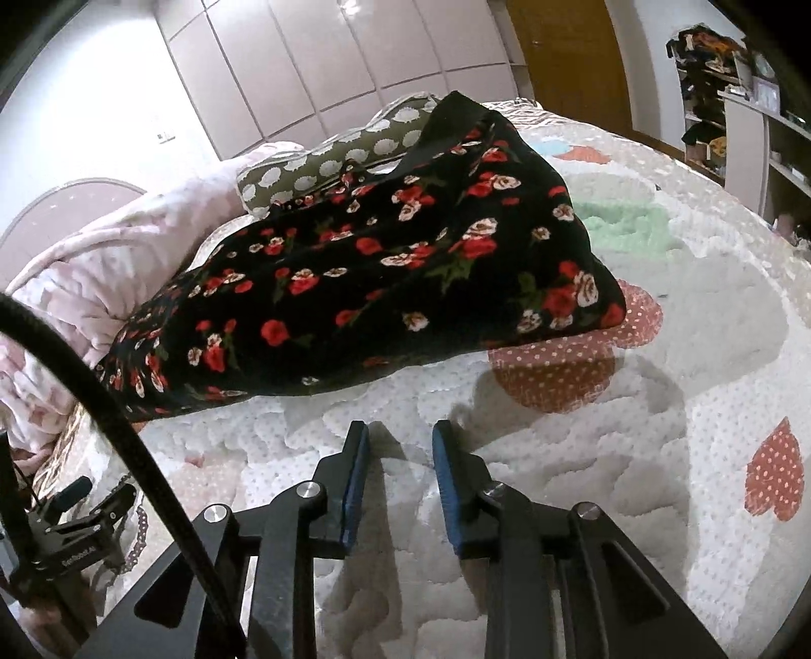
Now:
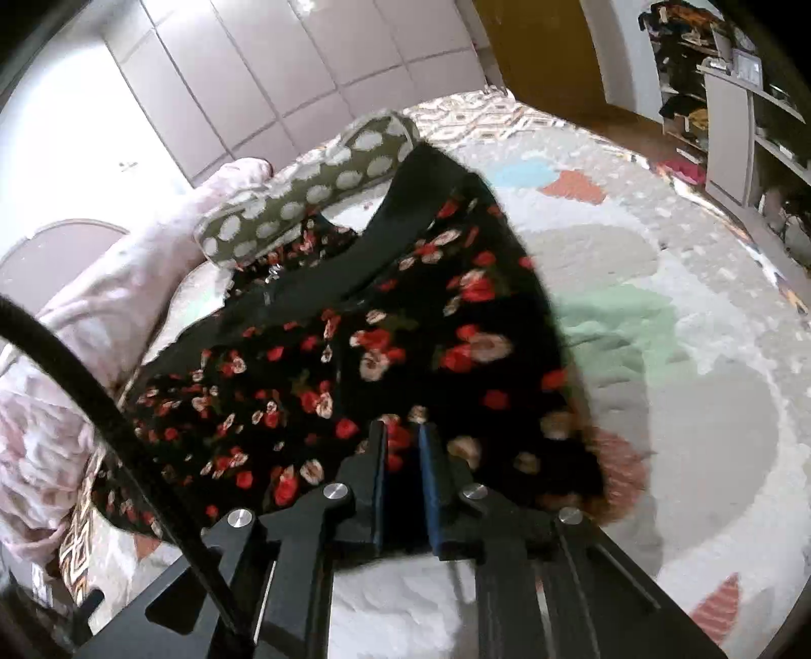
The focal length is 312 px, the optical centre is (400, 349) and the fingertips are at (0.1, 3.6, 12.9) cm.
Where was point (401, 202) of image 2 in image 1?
[432, 132]
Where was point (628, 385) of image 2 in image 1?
[632, 256]
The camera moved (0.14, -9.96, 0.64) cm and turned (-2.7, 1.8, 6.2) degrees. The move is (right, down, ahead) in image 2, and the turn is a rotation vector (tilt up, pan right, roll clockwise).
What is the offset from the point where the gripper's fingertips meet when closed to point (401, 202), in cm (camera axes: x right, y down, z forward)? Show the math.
Same point in image 1: (432, 132)
Lens distortion: too large to triangulate
Depth ≈ 22.3 cm
Right of the camera ≈ 0.1 cm
Down from the camera ≈ -11.4 cm
From the fingertips = (right, down, depth) − fingertips = (0.1, -11.4, 22.3) − (0.1, 3.6, 12.9) = (0.0, -15.0, 9.4) cm
If I closed now, would that point be between the fingertips? no
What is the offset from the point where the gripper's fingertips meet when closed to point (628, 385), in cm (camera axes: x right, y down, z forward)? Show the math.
Same point in image 1: (632, 256)
Lens distortion: too large to triangulate
Depth ≈ 13.9 cm
Right of the camera ≈ 12.7 cm
Down from the camera ≈ 2.0 cm
From the fingertips = (right, down, depth) − fingertips = (12.7, 2.0, 13.9) − (0.1, 3.6, 12.9) = (12.6, -1.6, 1.0) cm
If I closed now, would that point be between the fingertips? no
